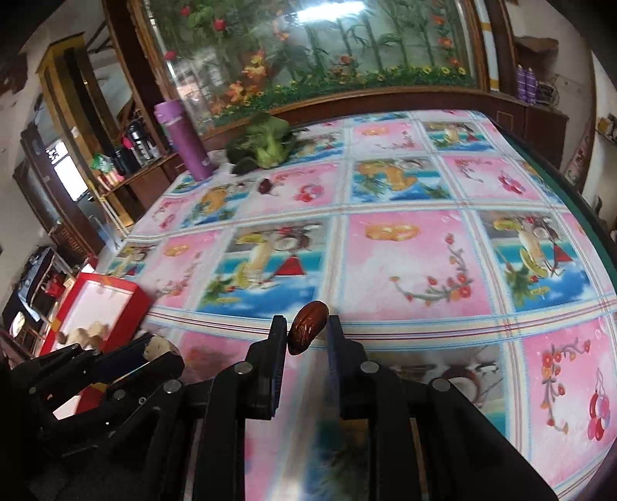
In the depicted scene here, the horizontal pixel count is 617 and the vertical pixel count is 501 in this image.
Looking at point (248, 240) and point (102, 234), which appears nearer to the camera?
point (248, 240)

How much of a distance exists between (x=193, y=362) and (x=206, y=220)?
0.234 metres

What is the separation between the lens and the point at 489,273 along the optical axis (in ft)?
0.515

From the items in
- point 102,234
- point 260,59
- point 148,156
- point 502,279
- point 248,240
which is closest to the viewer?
point 502,279

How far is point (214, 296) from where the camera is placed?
228 mm

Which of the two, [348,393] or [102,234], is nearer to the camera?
[348,393]

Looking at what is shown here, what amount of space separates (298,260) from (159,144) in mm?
1630

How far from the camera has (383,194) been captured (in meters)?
0.267

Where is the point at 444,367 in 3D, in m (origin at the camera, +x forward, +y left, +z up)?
(0.125, -0.091, -0.070)

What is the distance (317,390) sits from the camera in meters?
0.141

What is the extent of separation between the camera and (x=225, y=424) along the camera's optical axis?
0.052 m

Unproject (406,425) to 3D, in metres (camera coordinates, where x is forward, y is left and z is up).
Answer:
(0.050, -0.028, -0.046)

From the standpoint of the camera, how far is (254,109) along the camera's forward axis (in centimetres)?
112.3

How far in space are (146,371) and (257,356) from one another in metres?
0.071

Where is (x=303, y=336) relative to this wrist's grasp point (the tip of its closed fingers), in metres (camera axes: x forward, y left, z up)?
(-0.013, 0.002, -0.002)

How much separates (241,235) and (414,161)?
26.9 cm

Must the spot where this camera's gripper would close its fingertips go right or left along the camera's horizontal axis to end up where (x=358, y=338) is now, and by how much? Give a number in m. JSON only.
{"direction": "right", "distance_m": 0.036}

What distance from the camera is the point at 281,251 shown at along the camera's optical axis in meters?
0.245

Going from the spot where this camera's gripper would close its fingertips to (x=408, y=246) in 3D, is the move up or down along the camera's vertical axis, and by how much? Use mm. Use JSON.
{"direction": "up", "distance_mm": 50}

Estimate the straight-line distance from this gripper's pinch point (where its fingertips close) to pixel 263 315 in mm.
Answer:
76

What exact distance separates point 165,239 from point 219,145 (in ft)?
3.759

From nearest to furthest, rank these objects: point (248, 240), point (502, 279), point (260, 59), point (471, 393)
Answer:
point (471, 393)
point (502, 279)
point (248, 240)
point (260, 59)

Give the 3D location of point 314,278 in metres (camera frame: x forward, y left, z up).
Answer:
(0.209, -0.007, -0.016)

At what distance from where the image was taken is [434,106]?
2.932 ft

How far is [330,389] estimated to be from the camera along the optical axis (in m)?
0.139

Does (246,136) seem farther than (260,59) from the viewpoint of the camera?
No

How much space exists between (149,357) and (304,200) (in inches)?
9.82
